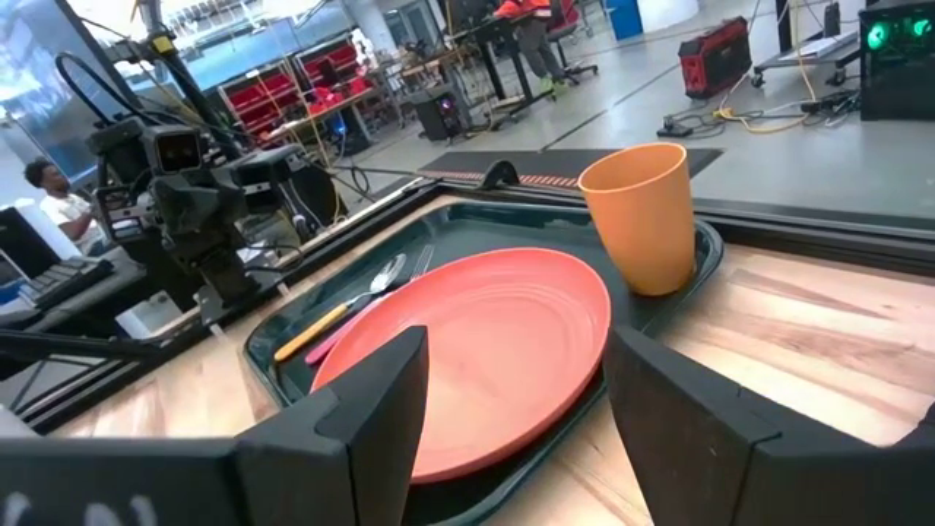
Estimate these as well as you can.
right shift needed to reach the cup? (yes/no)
yes

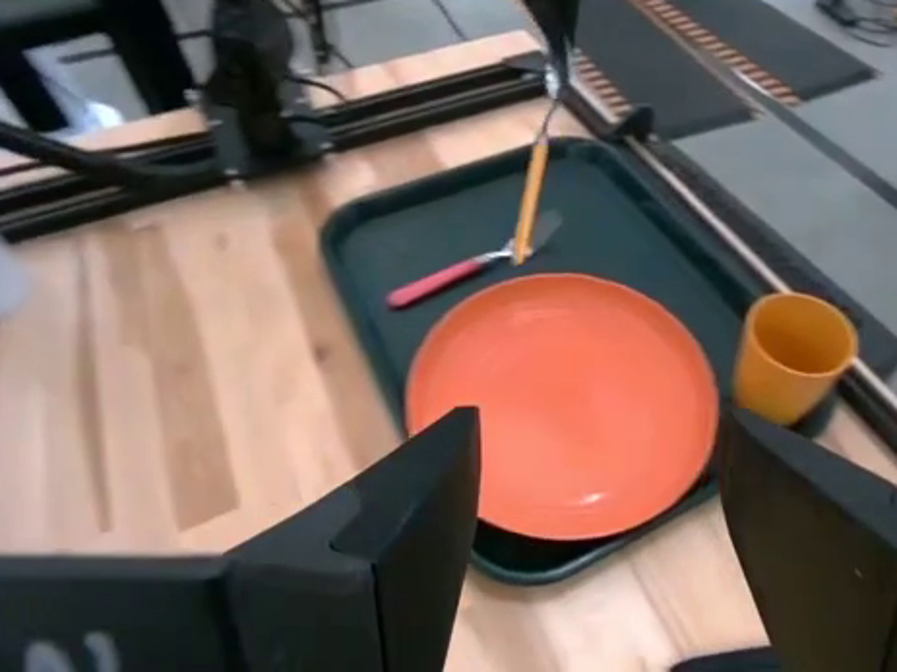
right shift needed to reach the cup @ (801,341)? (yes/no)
yes

